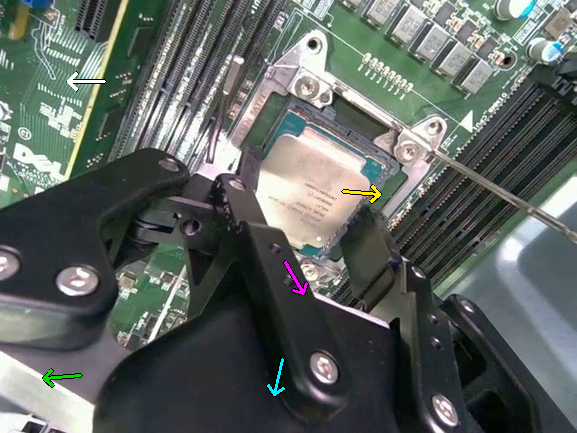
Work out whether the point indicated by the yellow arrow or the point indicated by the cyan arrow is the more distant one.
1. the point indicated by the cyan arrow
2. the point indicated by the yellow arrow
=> 2. the point indicated by the yellow arrow
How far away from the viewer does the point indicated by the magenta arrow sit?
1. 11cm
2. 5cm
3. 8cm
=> 3. 8cm
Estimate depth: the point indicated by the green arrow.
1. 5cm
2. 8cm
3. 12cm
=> 1. 5cm
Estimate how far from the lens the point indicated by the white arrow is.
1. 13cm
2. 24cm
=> 1. 13cm
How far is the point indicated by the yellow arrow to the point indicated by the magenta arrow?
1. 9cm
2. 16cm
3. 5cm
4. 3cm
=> 1. 9cm
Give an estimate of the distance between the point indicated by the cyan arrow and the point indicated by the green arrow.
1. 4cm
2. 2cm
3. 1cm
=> 1. 4cm
